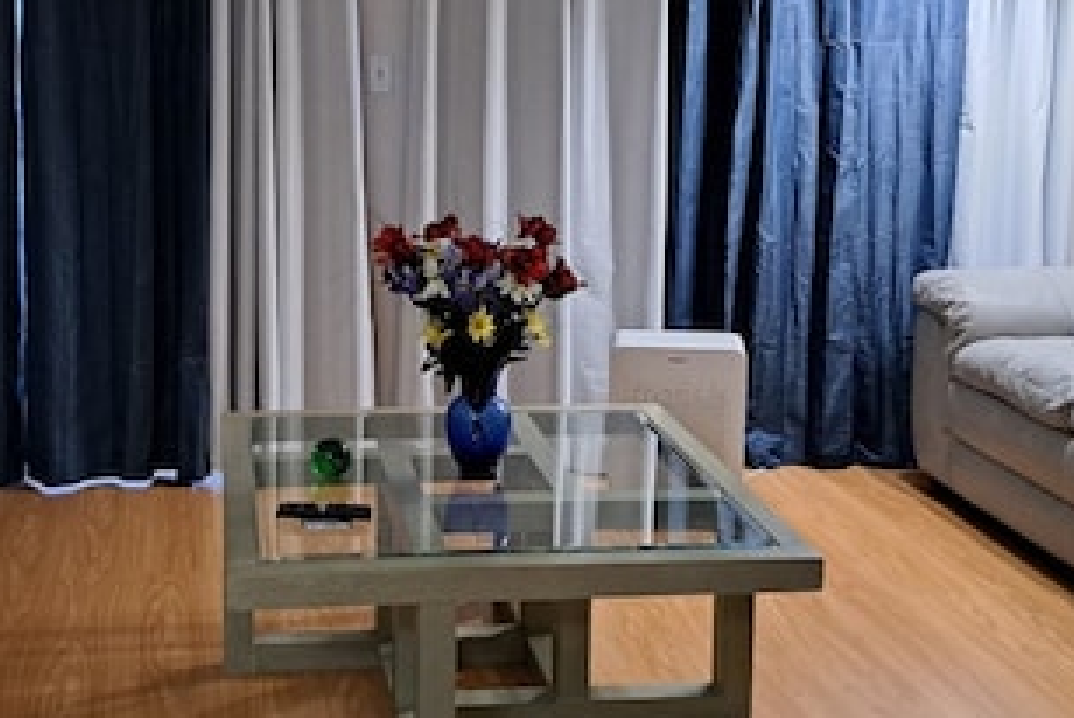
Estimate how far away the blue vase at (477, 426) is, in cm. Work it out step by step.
Edge pixels: (470, 385), (470, 480)
True size: about 19.5 cm
Apparent size = 480 - 385 = 95 px
Focal length: about 1260 px
Distance = focal length * true size / apparent size = 1260 * 19.5 / 95 = 258.6 cm
